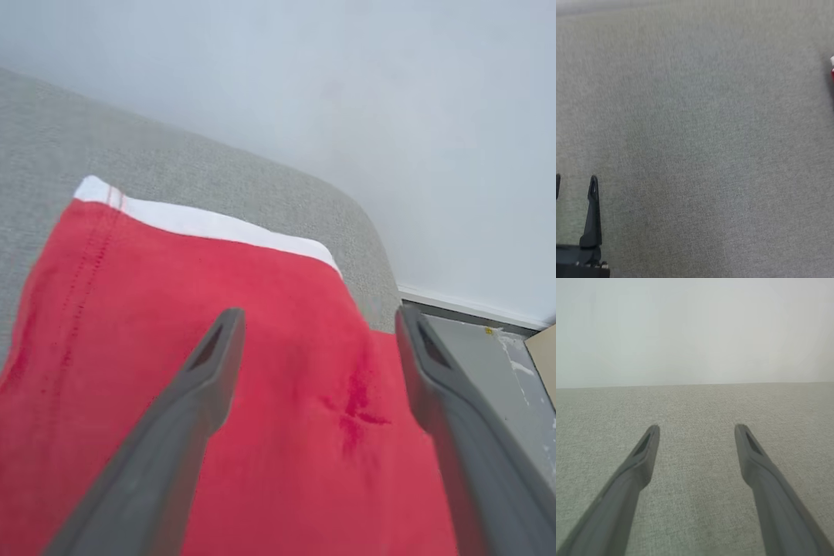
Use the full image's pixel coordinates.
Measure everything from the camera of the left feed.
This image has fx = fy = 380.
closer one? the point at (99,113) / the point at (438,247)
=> the point at (99,113)
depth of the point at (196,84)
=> 0.447 m
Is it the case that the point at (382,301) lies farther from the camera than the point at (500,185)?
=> no
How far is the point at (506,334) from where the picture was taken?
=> 0.947 m
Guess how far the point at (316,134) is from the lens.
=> 0.491 m
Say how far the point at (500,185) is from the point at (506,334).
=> 0.569 m
